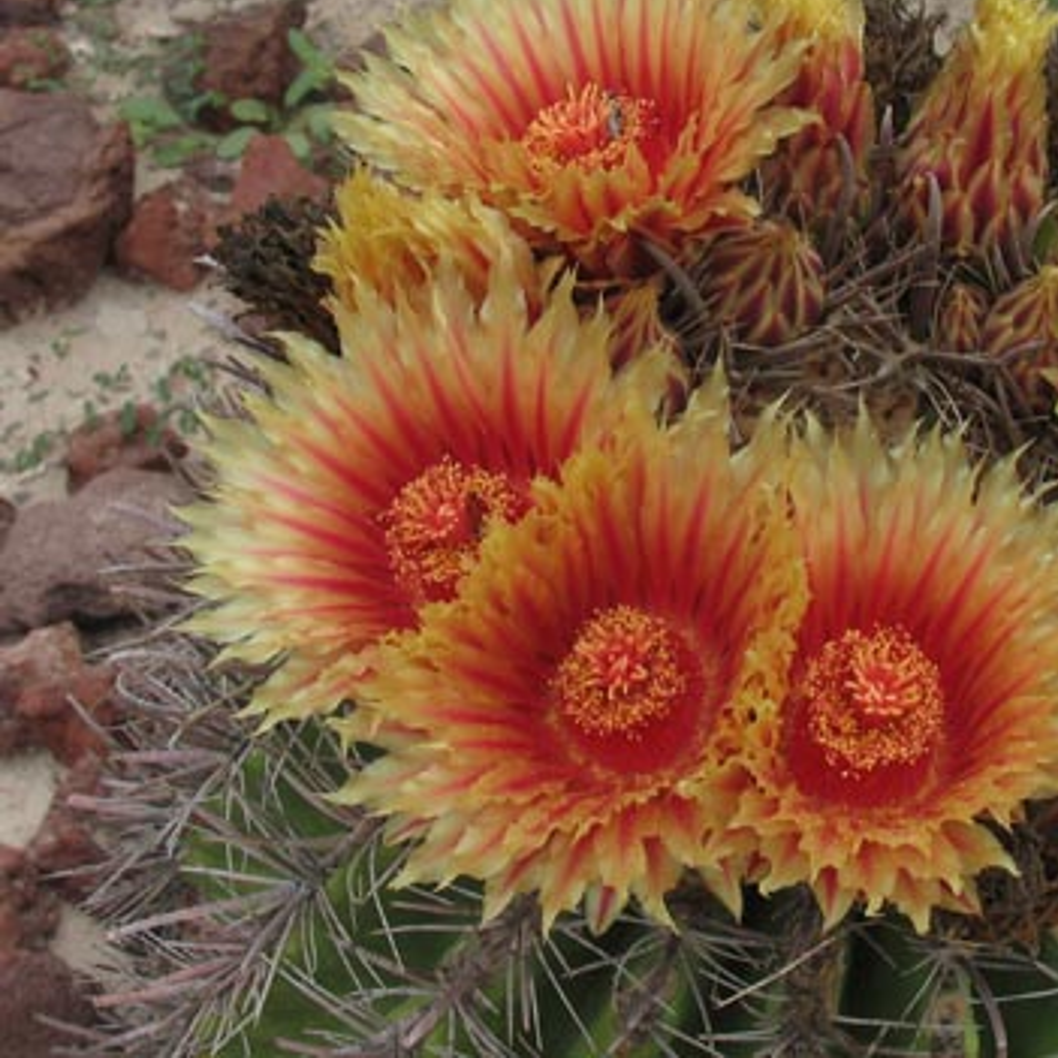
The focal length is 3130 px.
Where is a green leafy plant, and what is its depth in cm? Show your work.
Location: (248, 113)
Edge pixels: (134, 134), (330, 91)
Apparent size = √((330 - 134)² + (134 - 91)²) = 201 px
Real size ≈ 5.1 cm
Depth = focal length · real size / apparent size = 3130 · 5.1 / 201 = 79.4 cm
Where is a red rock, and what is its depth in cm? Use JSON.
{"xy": [251, 55], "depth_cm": 79.1}
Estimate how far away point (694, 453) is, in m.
0.415
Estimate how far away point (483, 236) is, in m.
0.439
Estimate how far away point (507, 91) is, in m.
0.464
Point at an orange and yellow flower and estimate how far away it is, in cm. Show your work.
Location: (592, 676)
Edge pixels: (471, 875), (749, 447)
Apparent size = √((749 - 471)² + (875 - 447)²) = 510 px
Real size ≈ 6.8 cm
Depth = focal length · real size / apparent size = 3130 · 6.8 / 510 = 41.7 cm
